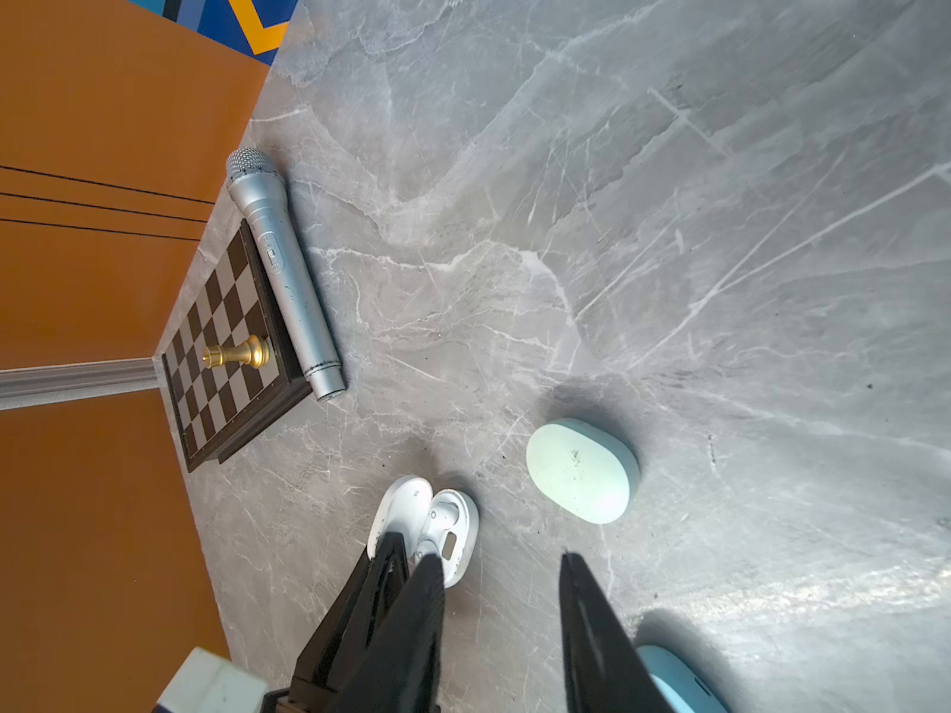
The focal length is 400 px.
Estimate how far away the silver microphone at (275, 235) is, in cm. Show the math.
True size ≈ 23.0 cm
Edge pixels: (240, 149), (340, 391)
Size in the image = √((340 - 240)² + (391 - 149)²) = 262 px
Distance from the camera = focal length × true size / size in the image = 400 × 23.0 / 262 = 35.1 cm
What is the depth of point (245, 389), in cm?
40.3
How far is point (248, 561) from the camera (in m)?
0.529
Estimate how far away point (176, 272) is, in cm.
60.4
